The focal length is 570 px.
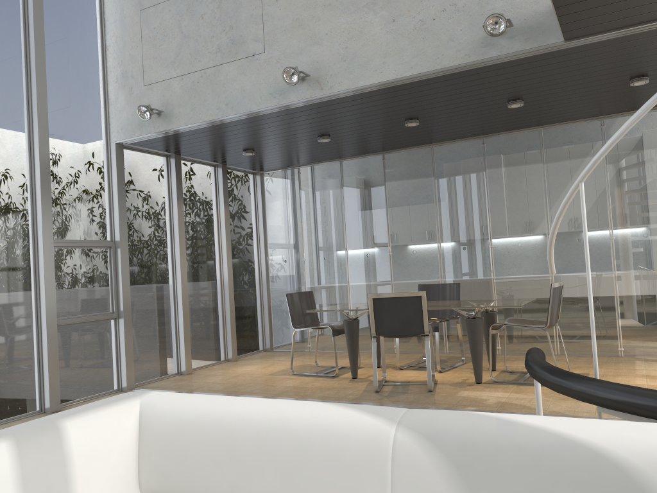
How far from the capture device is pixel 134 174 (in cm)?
655

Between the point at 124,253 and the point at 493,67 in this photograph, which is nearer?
the point at 493,67

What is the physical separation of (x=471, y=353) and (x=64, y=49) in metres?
5.10

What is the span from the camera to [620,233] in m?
6.33

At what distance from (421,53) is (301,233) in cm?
408

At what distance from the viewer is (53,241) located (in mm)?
5441

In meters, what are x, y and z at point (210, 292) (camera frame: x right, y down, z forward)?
(-1.58, 0.61, 7.57)

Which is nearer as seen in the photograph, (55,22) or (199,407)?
(199,407)

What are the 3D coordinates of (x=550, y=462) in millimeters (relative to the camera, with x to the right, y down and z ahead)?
(582, 567, 1494)

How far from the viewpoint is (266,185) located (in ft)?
28.2

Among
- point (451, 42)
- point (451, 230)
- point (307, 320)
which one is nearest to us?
point (451, 42)

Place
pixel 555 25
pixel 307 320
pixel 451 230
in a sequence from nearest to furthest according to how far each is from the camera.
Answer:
pixel 555 25, pixel 307 320, pixel 451 230

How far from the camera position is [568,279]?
21.7 ft

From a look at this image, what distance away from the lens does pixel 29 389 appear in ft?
17.2

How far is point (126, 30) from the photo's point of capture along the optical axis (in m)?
6.12

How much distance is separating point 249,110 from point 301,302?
8.04ft

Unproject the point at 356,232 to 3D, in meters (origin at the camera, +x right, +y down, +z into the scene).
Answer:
(0.39, -0.20, 7.89)

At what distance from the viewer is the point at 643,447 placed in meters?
1.43

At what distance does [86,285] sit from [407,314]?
3.29 m

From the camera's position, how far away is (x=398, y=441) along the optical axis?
1.70 meters

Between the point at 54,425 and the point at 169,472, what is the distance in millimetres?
429

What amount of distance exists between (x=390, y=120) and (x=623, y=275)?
10.2 feet

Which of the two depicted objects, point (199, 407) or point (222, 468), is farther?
point (199, 407)
